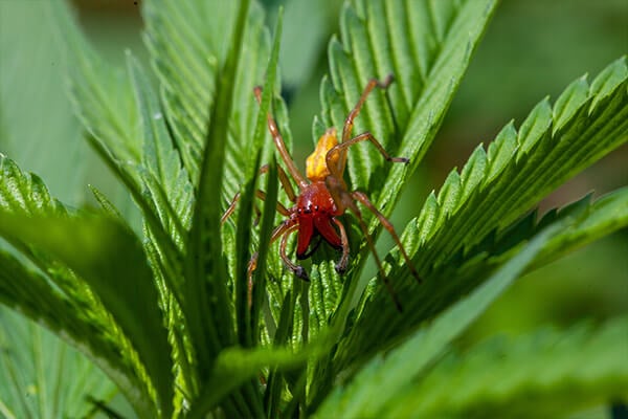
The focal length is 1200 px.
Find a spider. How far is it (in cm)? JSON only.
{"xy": [326, 196], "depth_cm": 14.8}
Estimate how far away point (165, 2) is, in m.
0.145
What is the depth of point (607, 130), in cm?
10.5
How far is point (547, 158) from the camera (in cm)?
10.6
